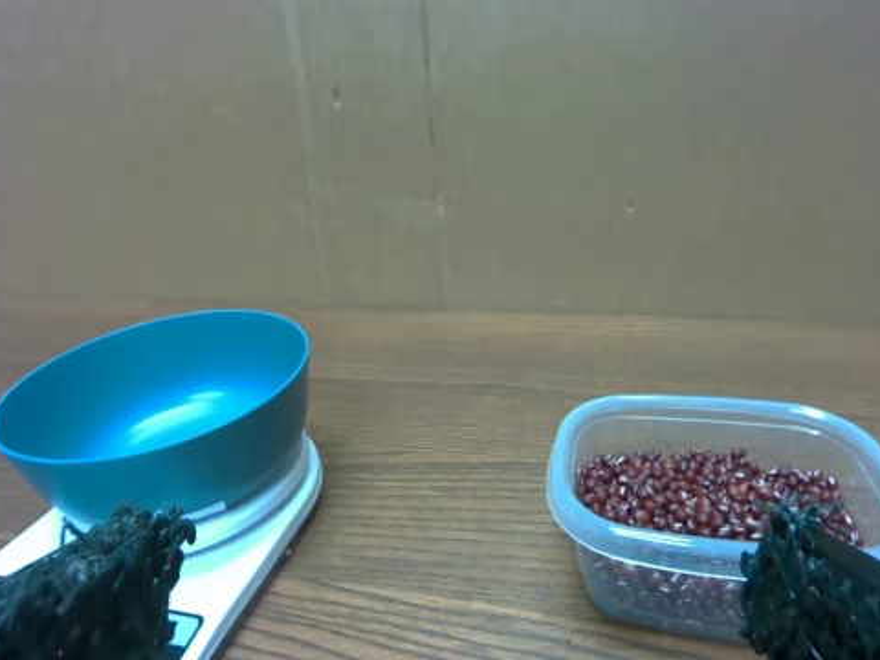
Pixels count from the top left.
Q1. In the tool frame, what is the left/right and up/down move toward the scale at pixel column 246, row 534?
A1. 12 centimetres to the left / 17 centimetres down

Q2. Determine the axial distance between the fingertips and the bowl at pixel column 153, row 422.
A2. around 26 centimetres

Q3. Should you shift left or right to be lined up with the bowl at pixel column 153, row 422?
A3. left

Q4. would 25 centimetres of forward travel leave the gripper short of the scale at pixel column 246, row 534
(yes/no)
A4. no

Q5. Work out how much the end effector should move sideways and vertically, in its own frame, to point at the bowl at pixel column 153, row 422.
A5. 21 centimetres to the left / 15 centimetres down

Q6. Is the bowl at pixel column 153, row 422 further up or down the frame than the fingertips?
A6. up

